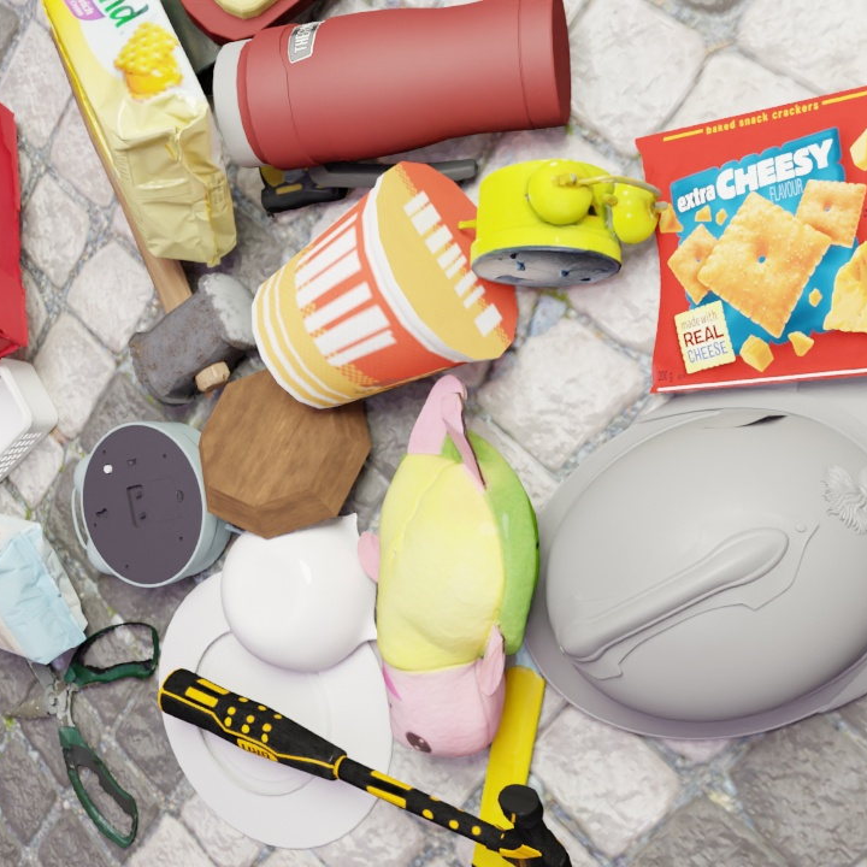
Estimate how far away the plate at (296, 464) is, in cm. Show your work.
Opposite edges: (199, 451), (370, 451)
Actual span parallel to the image plane ≈ 11.5 cm
Span in the image = 370 − 199 = 171 px
Focal length ≈ 1100 px
Distance = focal length × actual span / span in the image = 1100 × 11.5 / 171 = 74.0 cm
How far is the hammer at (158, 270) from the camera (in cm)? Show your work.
Opposite edges: (65, 53), (207, 394)
Actual span parallel to the image plane ≈ 27.6 cm
Span in the image = √((207 − 65)² + (394 − 53)²) = 369 px
Distance = focal length × actual span / span in the image = 1100 × 27.6 / 369 = 82.3 cm
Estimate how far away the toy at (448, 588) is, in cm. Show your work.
Opposite edges: (448, 374), (448, 756)
Actual span parallel to the image plane ≈ 22.6 cm
Span in the image = 756 − 374 = 382 px
Distance = focal length × actual span / span in the image = 1100 × 22.6 / 382 = 65.1 cm
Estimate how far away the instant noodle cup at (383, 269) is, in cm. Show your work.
Opposite edges: (251, 320), (475, 214)
Actual span parallel to the image plane ≈ 15.2 cm
Span in the image = √((475 − 251)² + (320 − 214)²) = 248 px
Distance = focal length × actual span / span in the image = 1100 × 15.2 / 248 = 67.4 cm
